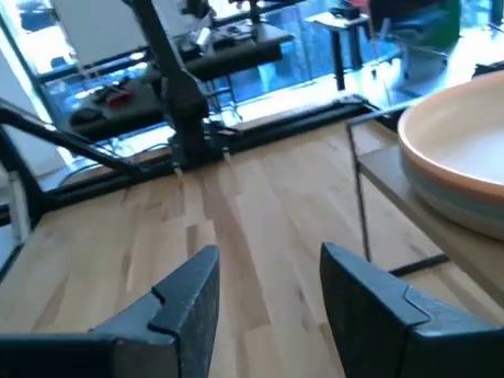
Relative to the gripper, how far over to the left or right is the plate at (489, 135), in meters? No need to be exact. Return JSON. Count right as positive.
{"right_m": 0.20}

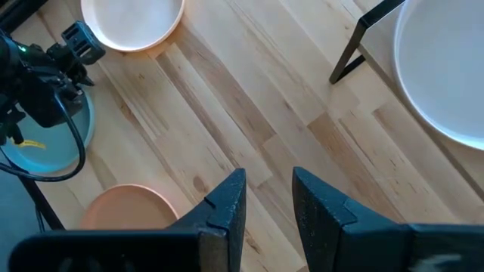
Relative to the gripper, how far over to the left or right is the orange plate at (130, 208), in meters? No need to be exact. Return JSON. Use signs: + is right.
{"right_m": -0.21}

